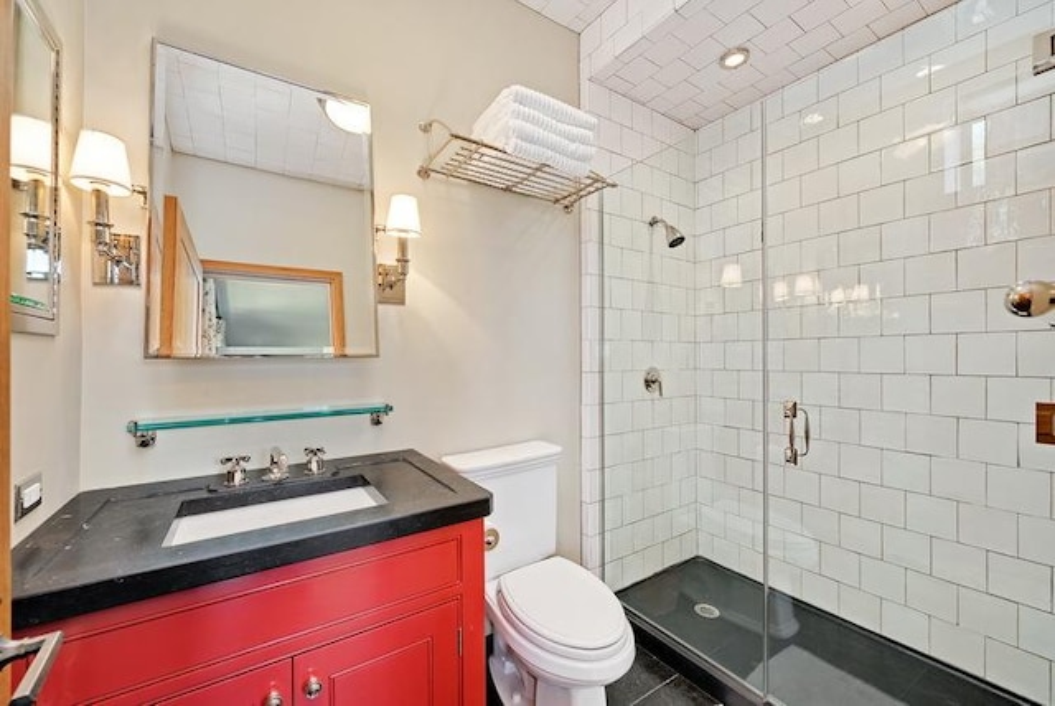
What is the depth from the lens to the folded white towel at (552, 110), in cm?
163.3
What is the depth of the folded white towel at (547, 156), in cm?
165.5
